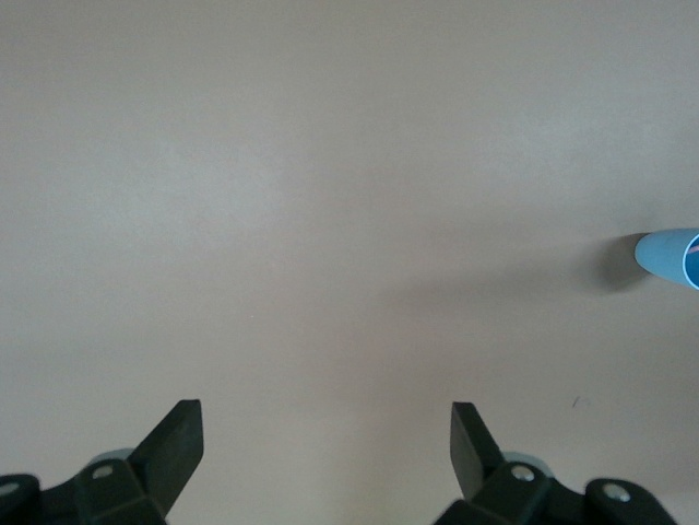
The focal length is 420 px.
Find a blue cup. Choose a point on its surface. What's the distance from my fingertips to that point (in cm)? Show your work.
Where the fingertips would meet: at (326, 427), depth ~ 16.4 cm
Blue cup: at (668, 252), depth ~ 52.8 cm
Ahead = object depth - fingertip depth = 52.8 - 16.4 = 36.4 cm
Right of the fingertips ~ 40.8 cm
Down from the fingertips ~ -8.1 cm
Distance = sqrt(ahead**2 + right**2 + down**2) = sqrt(36.4**2 + 40.8**2 + (-8.1)**2) = 55.3 cm
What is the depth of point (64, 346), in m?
0.602
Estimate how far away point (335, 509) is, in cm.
65.1
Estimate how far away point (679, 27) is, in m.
0.556
